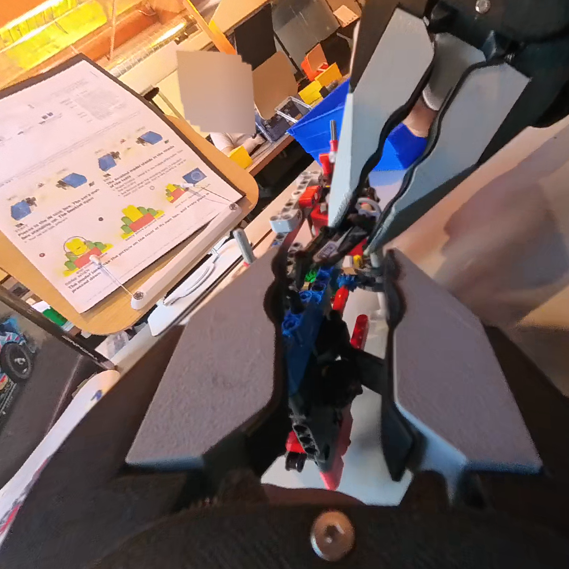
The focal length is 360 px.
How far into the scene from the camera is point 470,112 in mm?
146

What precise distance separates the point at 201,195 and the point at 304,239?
0.324 meters

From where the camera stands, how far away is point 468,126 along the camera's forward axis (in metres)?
0.147

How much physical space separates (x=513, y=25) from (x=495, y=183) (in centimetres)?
16.5

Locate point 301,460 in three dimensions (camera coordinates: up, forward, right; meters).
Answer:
(-0.074, 0.151, 0.009)

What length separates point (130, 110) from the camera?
0.652 m

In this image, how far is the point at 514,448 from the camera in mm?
59

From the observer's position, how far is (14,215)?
0.567m

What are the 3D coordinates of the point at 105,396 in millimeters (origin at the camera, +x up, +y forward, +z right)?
(-23, 80, -35)

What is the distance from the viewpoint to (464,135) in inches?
5.84

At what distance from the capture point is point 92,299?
0.532m

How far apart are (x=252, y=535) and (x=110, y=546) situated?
2.1 centimetres

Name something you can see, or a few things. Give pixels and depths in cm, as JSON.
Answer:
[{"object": "wooden board", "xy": [119, 310], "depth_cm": 53.4}, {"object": "blue bin", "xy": [316, 125], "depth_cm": 51.5}]

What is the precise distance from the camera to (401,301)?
97 millimetres
